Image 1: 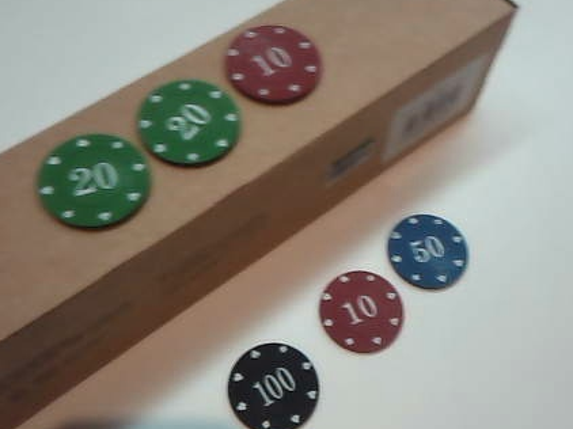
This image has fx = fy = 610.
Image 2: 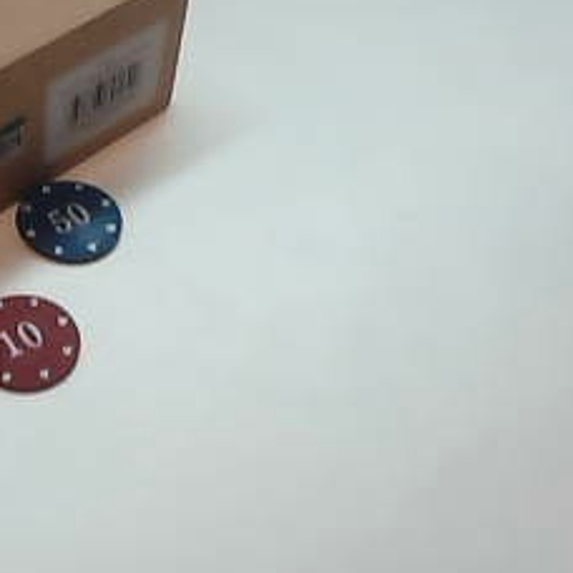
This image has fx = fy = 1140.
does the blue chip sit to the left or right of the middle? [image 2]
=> left
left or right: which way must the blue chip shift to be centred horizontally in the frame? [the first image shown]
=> left
